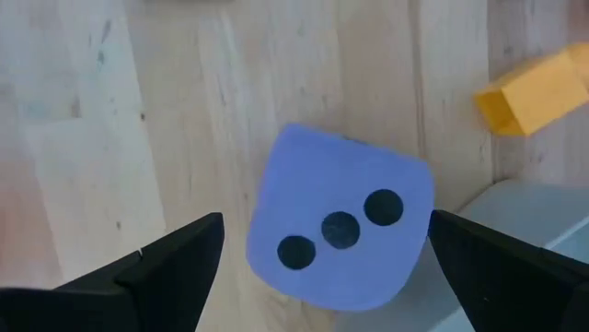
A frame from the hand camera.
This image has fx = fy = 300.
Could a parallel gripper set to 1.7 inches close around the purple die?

No

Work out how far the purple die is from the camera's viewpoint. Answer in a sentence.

Looking through the camera, the purple die is about 5.1 inches away.

